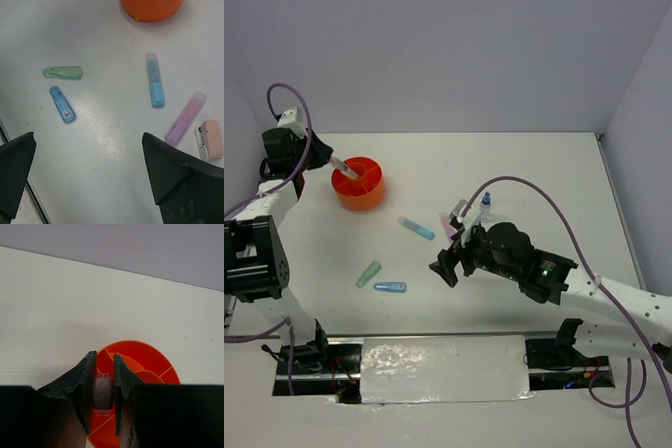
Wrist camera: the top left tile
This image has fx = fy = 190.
Measured against the claw, the eraser at (211, 139) lies right.
The approach-axis offset between the TCP and the pink marker at (186, 117) is 13 cm.
The blue marker at (155, 86) is located 26 cm from the end effector's fingertips.
The pink marker at (186, 117) lies to the gripper's right.
Ignoring sideways offset, the eraser at (211, 139) is ahead of the fingertips along the gripper's pointing direction by 8 cm.
